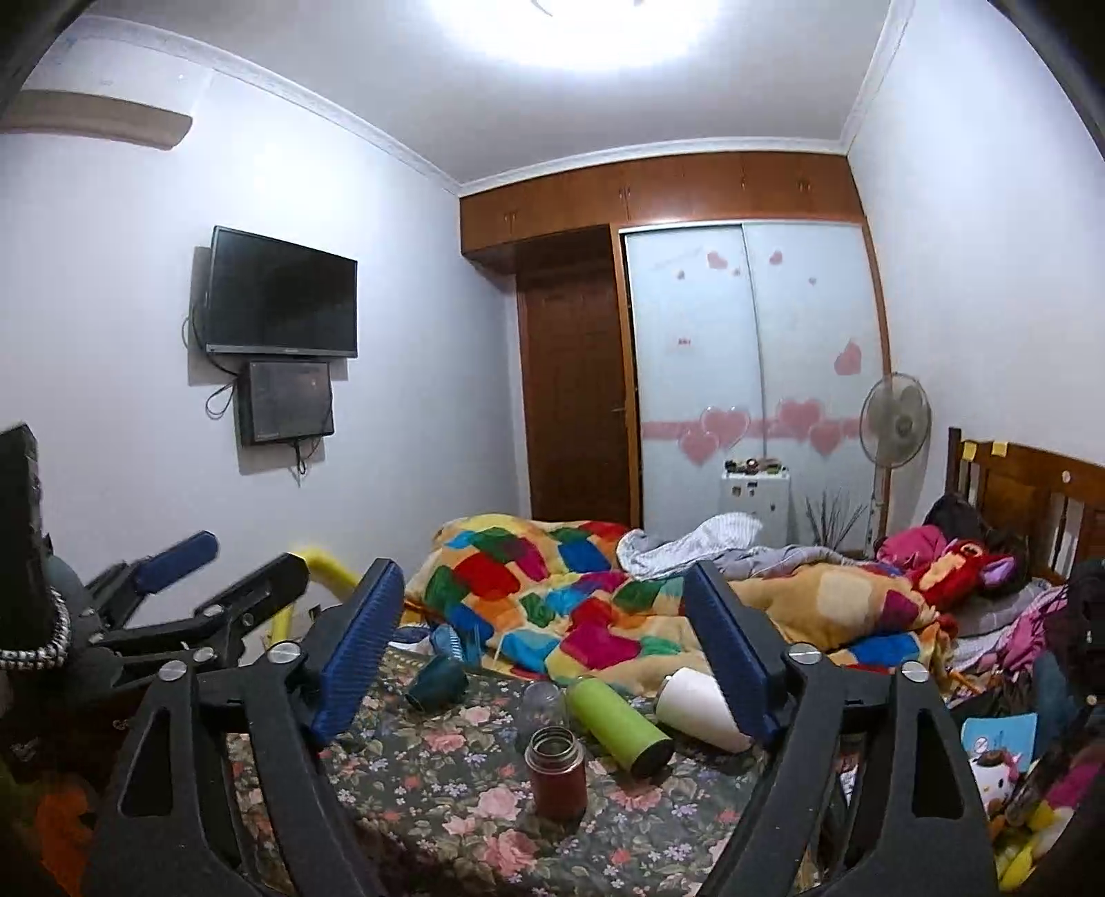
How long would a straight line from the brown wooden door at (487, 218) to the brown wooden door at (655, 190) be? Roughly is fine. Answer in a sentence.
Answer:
The direct distance between the brown wooden door at (487, 218) and the brown wooden door at (655, 190) works out to 1114 mm.
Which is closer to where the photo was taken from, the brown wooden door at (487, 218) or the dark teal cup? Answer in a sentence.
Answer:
Of the brown wooden door at (487, 218) and the dark teal cup, the lower depth value goes to the dark teal cup.
